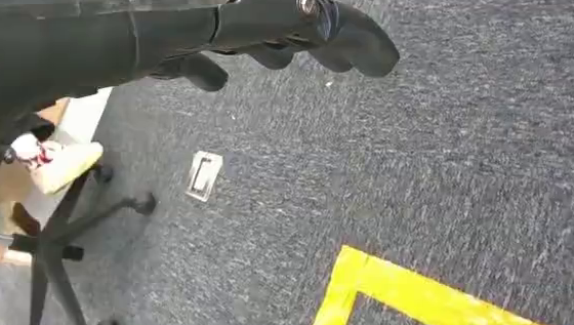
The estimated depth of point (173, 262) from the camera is 94 cm.
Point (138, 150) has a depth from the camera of 119 cm.
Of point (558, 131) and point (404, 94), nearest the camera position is point (558, 131).
